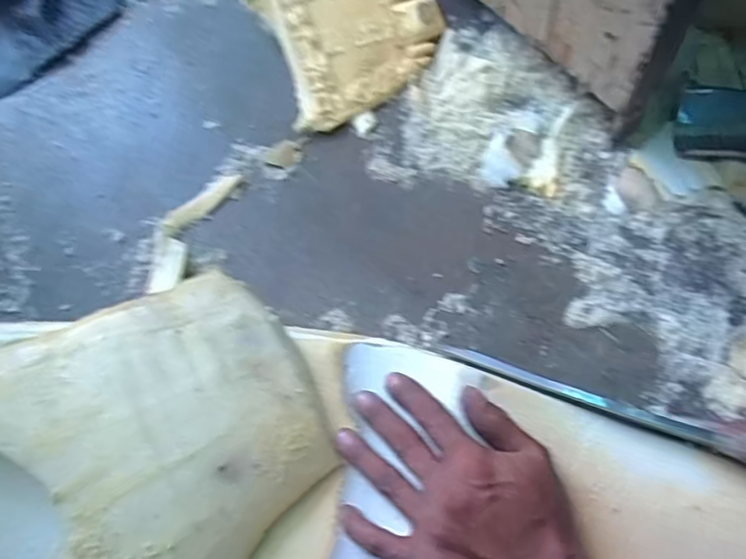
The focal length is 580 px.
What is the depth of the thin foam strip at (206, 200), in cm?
60.3
